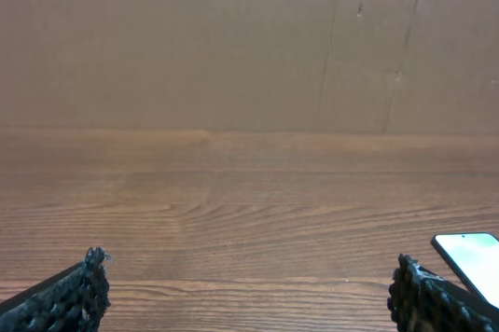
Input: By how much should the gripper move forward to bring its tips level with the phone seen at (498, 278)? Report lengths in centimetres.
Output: Approximately 15.4 cm.
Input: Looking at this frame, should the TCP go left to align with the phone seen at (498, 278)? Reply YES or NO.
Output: NO
